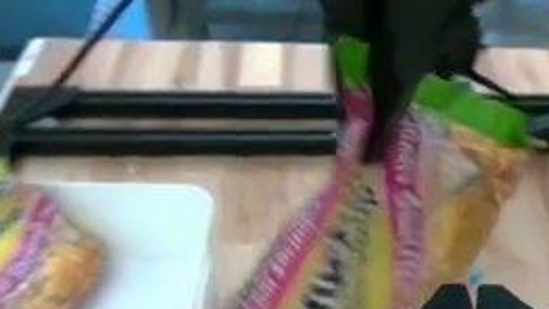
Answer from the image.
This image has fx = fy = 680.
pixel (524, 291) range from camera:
20.3 in
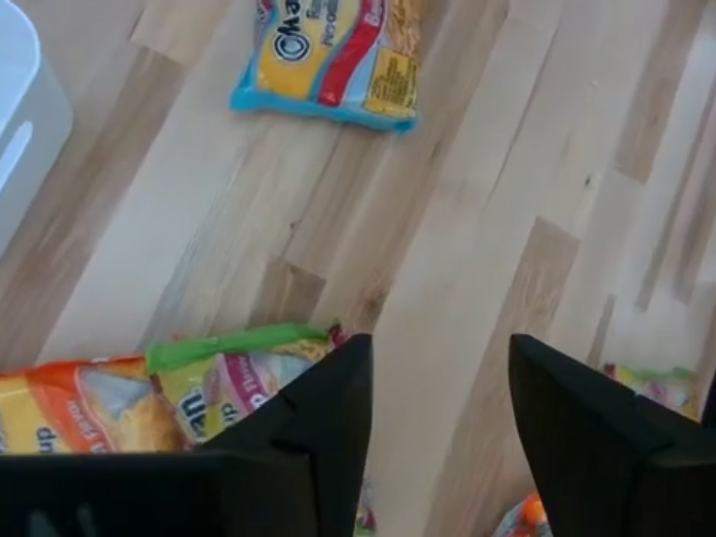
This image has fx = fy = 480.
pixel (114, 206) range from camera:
11.6 in
